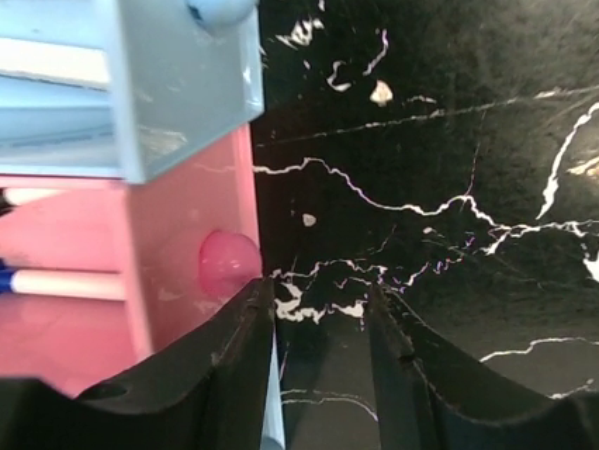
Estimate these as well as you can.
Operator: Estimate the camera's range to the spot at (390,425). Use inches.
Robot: 4.7 in.
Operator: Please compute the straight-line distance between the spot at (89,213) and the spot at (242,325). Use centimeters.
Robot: 11.4 cm.
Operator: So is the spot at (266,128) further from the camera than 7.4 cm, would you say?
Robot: Yes.
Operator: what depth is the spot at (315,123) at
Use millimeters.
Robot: 174 mm.
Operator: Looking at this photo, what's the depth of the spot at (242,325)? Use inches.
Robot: 4.4 in.
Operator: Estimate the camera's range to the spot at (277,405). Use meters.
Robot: 0.217 m.
